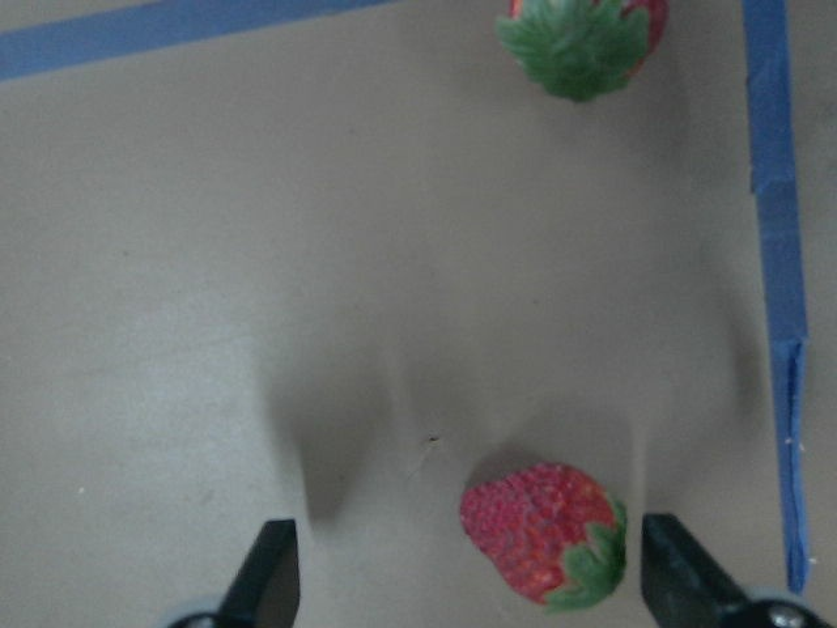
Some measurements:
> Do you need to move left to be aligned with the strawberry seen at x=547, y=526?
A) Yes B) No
B
